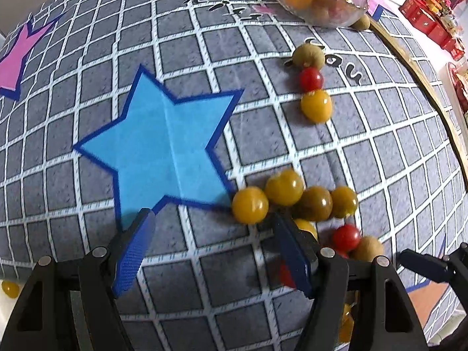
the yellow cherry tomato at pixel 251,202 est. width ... 0.8 inches
